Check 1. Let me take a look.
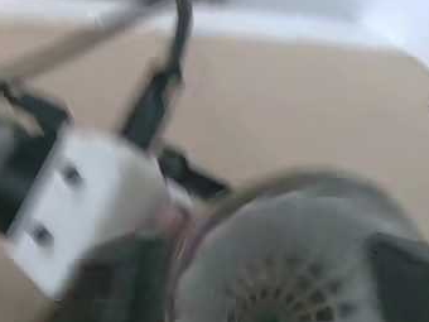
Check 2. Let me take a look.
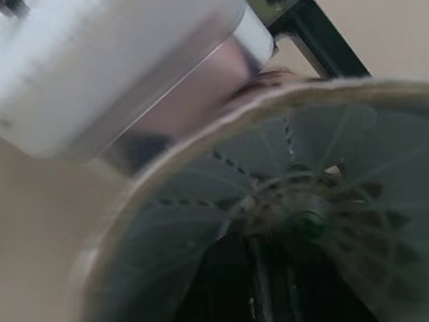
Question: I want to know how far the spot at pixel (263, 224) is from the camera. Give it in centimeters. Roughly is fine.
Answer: approximately 10 cm

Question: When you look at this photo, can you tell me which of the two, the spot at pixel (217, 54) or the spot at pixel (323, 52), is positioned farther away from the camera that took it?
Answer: the spot at pixel (323, 52)

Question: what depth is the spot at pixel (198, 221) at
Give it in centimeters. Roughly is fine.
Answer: approximately 9 cm

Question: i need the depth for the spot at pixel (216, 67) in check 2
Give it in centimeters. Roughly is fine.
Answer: approximately 8 cm

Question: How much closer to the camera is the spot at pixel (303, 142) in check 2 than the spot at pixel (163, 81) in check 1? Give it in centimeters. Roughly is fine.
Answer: 9 cm

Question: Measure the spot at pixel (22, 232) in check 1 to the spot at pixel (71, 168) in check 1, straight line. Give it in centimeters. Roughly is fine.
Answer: approximately 3 cm

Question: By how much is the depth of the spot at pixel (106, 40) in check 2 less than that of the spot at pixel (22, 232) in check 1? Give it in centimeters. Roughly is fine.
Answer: 10 cm

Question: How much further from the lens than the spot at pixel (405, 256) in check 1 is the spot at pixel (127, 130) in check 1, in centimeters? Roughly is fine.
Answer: approximately 9 cm

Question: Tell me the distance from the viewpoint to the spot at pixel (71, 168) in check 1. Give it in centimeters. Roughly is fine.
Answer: approximately 16 cm

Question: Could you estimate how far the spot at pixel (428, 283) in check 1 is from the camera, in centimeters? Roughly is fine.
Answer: approximately 8 cm

